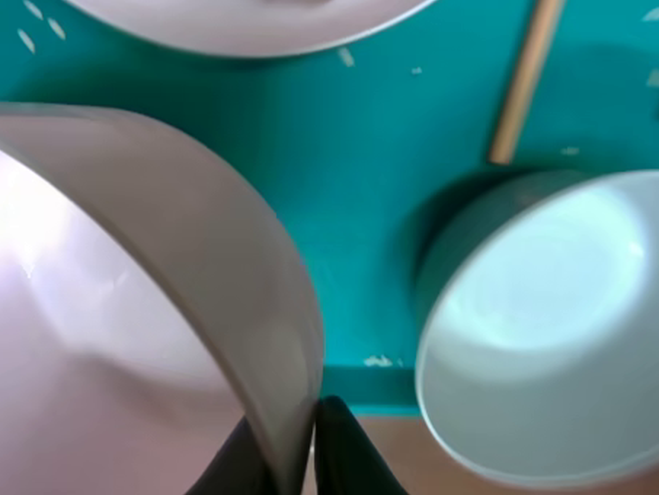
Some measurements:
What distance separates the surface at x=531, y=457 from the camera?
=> The depth is 18.7 cm.
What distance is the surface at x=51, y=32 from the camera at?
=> It's about 14.3 cm away.
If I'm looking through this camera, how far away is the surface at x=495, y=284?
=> Approximately 19.2 cm.
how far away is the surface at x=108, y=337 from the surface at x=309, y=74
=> I get 10.6 cm.
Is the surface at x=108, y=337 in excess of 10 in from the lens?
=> No.
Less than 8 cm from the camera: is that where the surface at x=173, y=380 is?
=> No.
